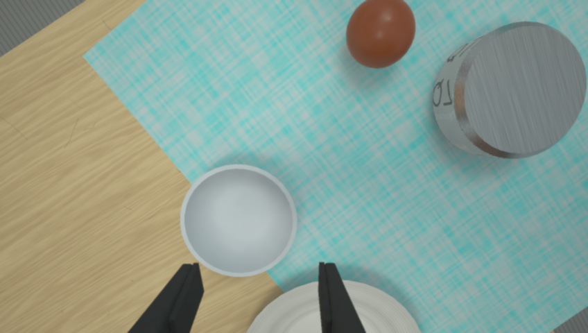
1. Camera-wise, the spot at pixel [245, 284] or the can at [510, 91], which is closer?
the can at [510, 91]
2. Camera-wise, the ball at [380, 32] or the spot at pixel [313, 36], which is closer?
the ball at [380, 32]
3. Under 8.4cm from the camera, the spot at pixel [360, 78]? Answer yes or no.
no
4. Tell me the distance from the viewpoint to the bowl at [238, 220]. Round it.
21cm
